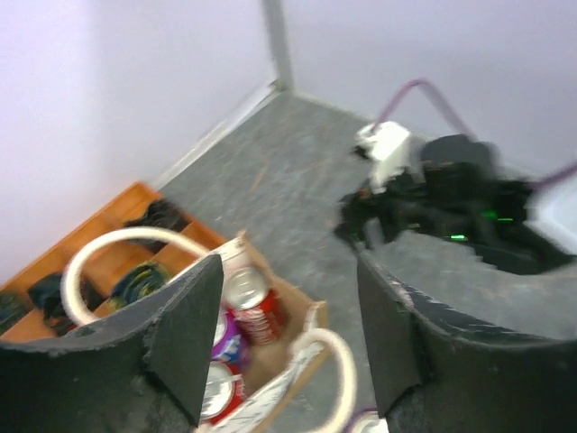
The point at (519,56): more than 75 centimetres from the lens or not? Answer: No
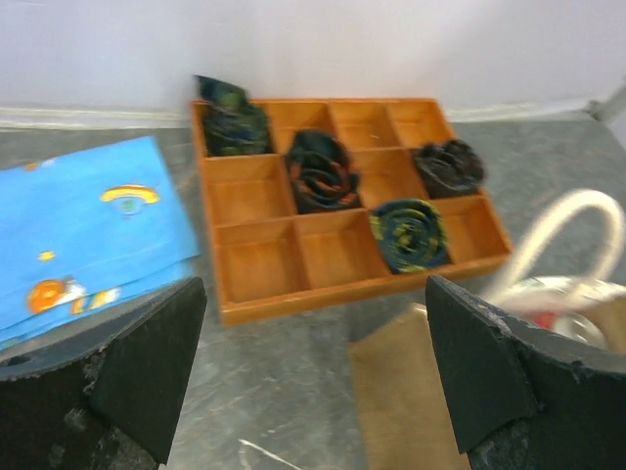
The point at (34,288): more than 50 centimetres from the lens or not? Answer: No
